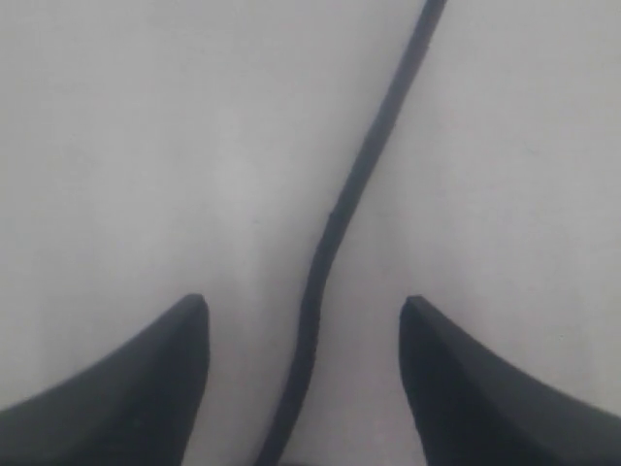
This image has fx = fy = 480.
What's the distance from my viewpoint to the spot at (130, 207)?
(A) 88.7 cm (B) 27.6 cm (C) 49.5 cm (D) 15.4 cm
(D) 15.4 cm
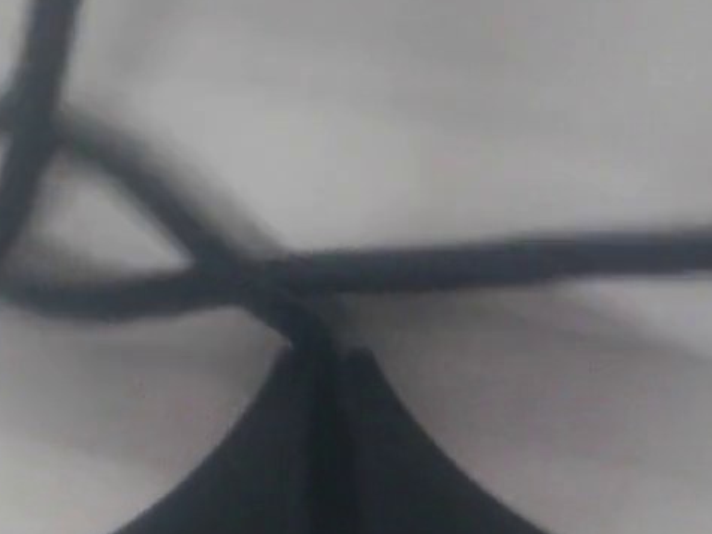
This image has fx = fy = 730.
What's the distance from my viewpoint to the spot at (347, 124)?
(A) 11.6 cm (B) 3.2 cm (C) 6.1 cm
(A) 11.6 cm
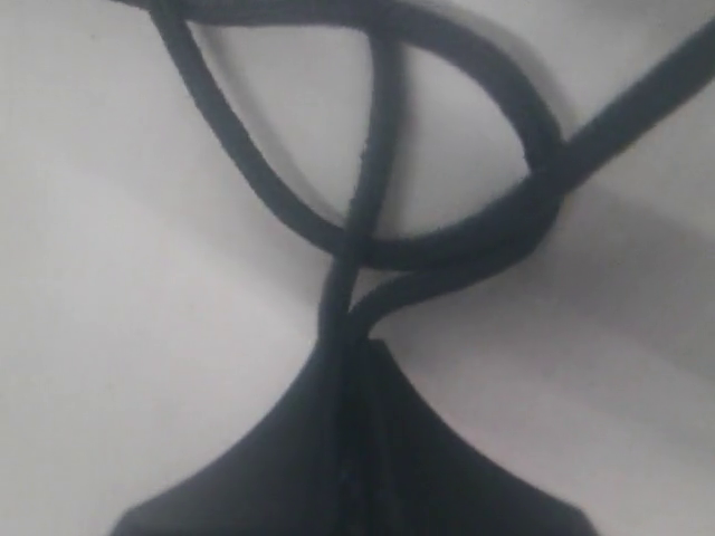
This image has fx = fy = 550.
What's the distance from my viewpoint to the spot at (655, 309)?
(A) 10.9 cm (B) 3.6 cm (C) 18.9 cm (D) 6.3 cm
(A) 10.9 cm
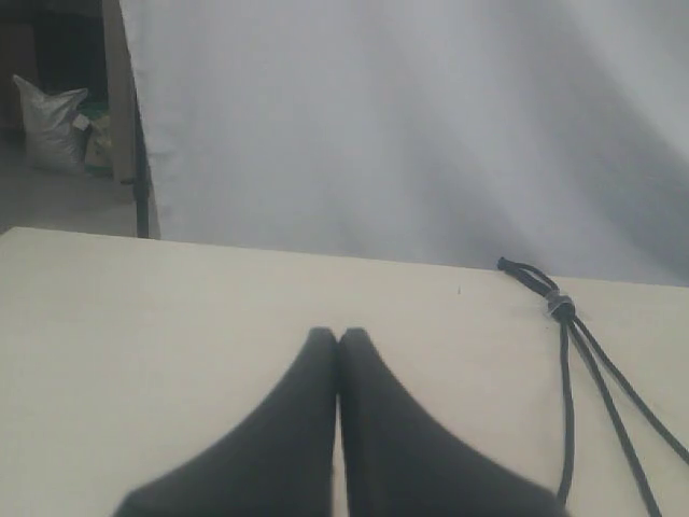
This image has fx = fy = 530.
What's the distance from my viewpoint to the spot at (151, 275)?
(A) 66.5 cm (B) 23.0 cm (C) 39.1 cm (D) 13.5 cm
(A) 66.5 cm
